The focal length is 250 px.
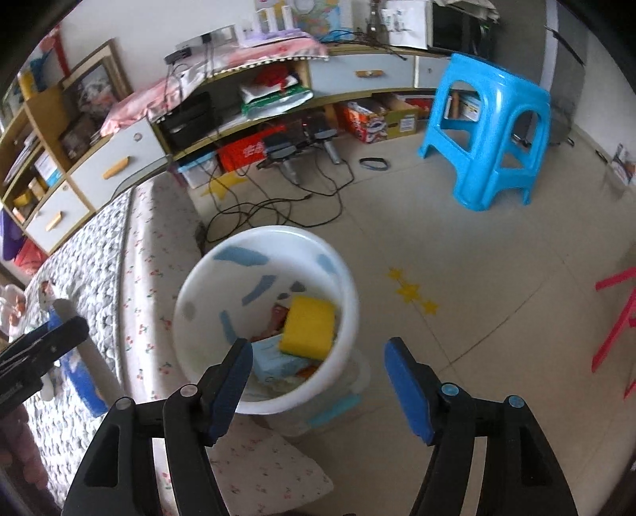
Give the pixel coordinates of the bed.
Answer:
(80,257)

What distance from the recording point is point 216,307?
282mm

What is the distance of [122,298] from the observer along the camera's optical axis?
234 mm

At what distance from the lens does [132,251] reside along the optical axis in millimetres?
275

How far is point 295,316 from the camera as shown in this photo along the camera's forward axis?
29.7 centimetres

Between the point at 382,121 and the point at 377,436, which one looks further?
the point at 382,121

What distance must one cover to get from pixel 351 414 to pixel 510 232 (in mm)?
691

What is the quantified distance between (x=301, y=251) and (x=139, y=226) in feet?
0.879

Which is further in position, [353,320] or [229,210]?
[229,210]

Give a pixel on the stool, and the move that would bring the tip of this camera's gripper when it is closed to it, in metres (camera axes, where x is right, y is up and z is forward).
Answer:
(489, 126), offset (0.452, 0.443, 0.309)

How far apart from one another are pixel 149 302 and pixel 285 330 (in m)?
0.163

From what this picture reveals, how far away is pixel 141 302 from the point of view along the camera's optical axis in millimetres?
224

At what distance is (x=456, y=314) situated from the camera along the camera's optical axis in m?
0.492

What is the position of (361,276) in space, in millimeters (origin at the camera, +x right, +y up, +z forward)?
(100, 7, 566)

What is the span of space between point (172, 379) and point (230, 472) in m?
0.099

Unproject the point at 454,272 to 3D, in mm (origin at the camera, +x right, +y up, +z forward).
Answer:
(336, 17, 544)

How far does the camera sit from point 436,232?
0.611 m

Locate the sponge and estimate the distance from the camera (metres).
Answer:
(307, 326), 0.292 metres

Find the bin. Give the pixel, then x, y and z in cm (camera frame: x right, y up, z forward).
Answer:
(350, 293), at (2.6, -1.2, 20.2)

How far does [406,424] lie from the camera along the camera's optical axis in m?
0.397

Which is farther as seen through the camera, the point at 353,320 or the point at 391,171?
the point at 391,171
